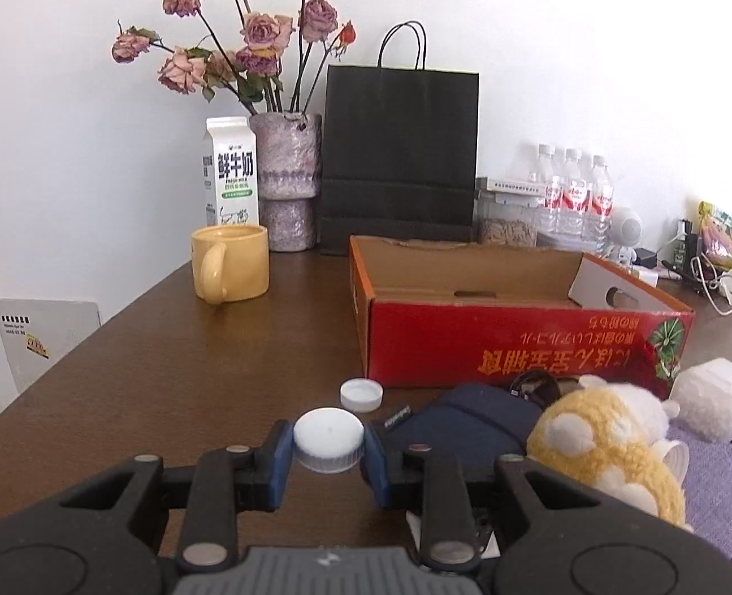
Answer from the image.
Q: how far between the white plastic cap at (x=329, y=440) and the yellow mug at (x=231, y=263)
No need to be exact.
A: About 37 centimetres.
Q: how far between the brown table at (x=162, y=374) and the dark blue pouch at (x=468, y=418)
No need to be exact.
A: About 24 centimetres.
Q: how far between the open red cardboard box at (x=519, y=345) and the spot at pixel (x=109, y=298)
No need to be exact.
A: About 90 centimetres.
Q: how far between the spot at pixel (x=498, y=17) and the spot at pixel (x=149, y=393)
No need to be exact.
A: About 84 centimetres.
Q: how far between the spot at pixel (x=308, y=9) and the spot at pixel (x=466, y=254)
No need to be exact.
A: About 42 centimetres.
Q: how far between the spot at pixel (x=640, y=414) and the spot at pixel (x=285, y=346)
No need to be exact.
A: About 29 centimetres.
